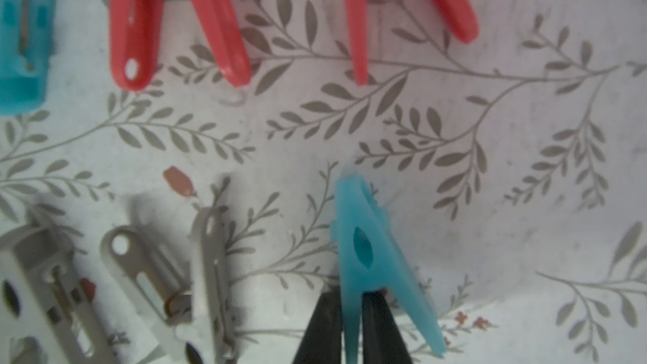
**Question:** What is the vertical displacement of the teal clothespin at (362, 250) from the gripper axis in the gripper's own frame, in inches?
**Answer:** up: 1.0

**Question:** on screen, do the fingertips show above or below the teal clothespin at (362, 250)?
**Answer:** below

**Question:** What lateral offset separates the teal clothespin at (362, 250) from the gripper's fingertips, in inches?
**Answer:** right: 0.1

